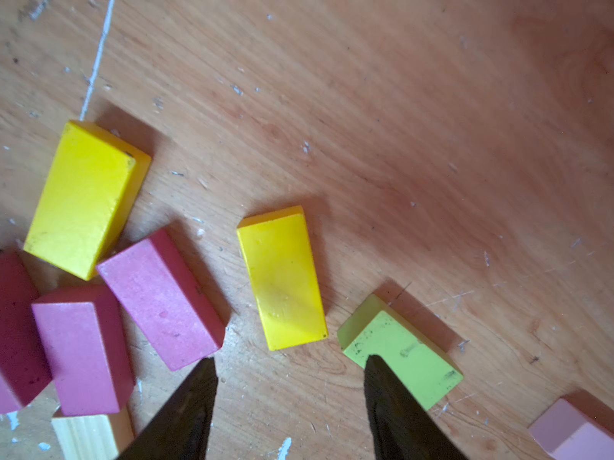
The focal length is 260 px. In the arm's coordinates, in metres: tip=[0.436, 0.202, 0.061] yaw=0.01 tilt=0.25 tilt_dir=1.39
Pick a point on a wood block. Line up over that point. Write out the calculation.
Wood block: at (374, 332)
Where the gripper would land: (291, 324)
Error right in the image: about 0.041 m
Error up in the image: about -0.005 m
Image right, in the arm's axes = (cos(yaw), sin(yaw)) = (cos(0.01), sin(0.01)) = (1.000, 0.010)
Image up, in the arm's axes = (-sin(yaw), cos(yaw)) = (-0.010, 1.000)
Move = error right * image right + error up * image up = 0.041 * (1.000, 0.010) + (-0.005) * (-0.010, 1.000) = (0.041, -0.005) m
Target = tip + move = (0.436, 0.202) + (0.041, -0.005) = (0.477, 0.197) m
Distance to move = sqrt(0.041^2 + (-0.005)^2) = 0.041 m
Lined up already (within 0.02 m)? 0.041 >= 0.02, so no
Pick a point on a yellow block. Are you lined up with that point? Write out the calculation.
Yellow block: at (98, 168)
Where the gripper would land: (291, 324)
Error right in the image: about -0.078 m
Error up in the image: about 0.068 m
Image right, in the arm's axes = (cos(yaw), sin(yaw)) = (cos(0.01), sin(0.01)) = (1.000, 0.010)
Image up, in the arm's axes = (-sin(yaw), cos(yaw)) = (-0.010, 1.000)
Move = error right * image right + error up * image up = -0.078 * (1.000, 0.010) + 0.068 * (-0.010, 1.000) = (-0.079, 0.067) m
Target = tip + move = (0.436, 0.202) + (-0.079, 0.067) = (0.357, 0.269) m
Distance to move = sqrt((-0.079)^2 + 0.067^2) = 0.104 m
Lined up (within 0.02 m)? 0.104 >= 0.02, so no
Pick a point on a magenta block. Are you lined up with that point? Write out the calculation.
Magenta block: at (149, 278)
Where the gripper would land: (291, 324)
Error right in the image: about -0.064 m
Error up in the image: about 0.023 m
Image right, in the arm's axes = (cos(yaw), sin(yaw)) = (cos(0.01), sin(0.01)) = (1.000, 0.010)
Image up, in the arm's axes = (-sin(yaw), cos(yaw)) = (-0.010, 1.000)
Move = error right * image right + error up * image up = -0.064 * (1.000, 0.010) + 0.023 * (-0.010, 1.000) = (-0.064, 0.022) m
Target = tip + move = (0.436, 0.202) + (-0.064, 0.022) = (0.372, 0.224) m
Distance to move = sqrt((-0.064)^2 + 0.022^2) = 0.068 m
Lined up (within 0.02 m)? 0.068 >= 0.02, so no
